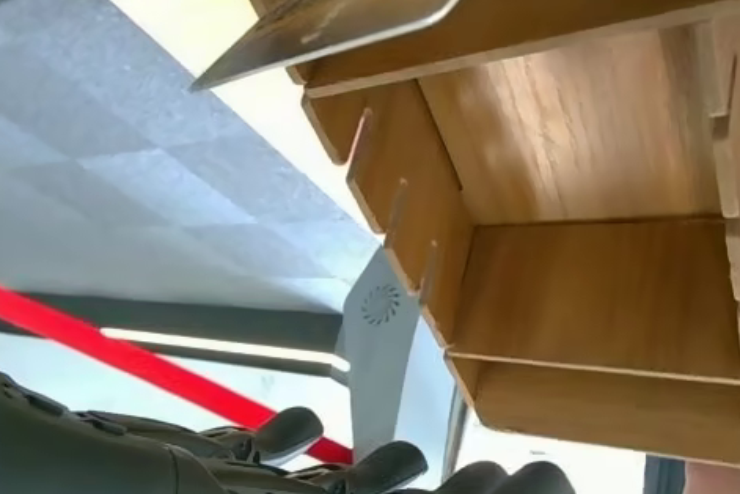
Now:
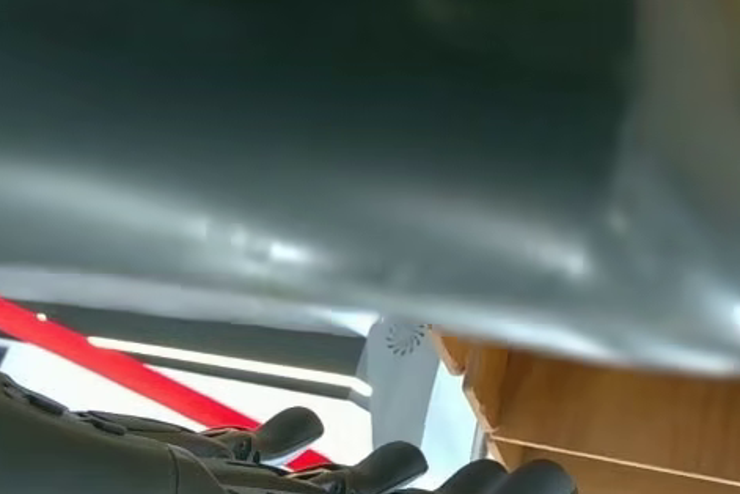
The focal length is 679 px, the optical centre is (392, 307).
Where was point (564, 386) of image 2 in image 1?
[514, 302]
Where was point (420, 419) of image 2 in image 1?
[397, 388]
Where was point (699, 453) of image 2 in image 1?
[632, 351]
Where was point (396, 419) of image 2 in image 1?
[374, 392]
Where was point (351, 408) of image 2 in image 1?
[330, 385]
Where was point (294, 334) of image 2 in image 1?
[272, 313]
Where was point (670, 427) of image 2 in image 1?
[606, 330]
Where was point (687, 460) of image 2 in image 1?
[621, 357]
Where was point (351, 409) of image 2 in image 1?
[331, 387]
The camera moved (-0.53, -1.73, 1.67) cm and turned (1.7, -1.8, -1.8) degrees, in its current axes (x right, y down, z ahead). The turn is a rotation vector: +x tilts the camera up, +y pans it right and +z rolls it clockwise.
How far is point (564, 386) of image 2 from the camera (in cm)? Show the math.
Same point in image 1: (514, 302)
Lens distortion: small
Corrected for the turn = (514, 302) rotated by (-1.7, 1.8, 1.8) degrees = (536, 326)
Disparity in y = 326 − 386 = -60 px
Pixels from centre = 326 − 307 = 19 px
Depth = (focal length × move down − pixels from centre × move ahead) ÷ disparity = (679 × (-1.73) − 19 × 1.67) ÷ (-60) = (-1174.67 − 31.73) ÷ (-60) = -1206.4 ÷ (-60) = 20.1 cm
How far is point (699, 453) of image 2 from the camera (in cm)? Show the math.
Same point in image 1: (632, 351)
Lens distortion: small
Corrected for the turn = (632, 351) rotated by (-1.7, 1.8, 1.8) degrees = (655, 380)
Disparity in y = 380 − 453 = -73 px
Pixels from centre = 380 − 307 = 73 px
Depth = (focal length × move down − pixels from centre × move ahead) ÷ disparity = (679 × (-1.73) − 73 × 1.67) ÷ (-73) = (-1174.67 − 121.91) ÷ (-73) = -1296.58 ÷ (-73) = 17.8 cm
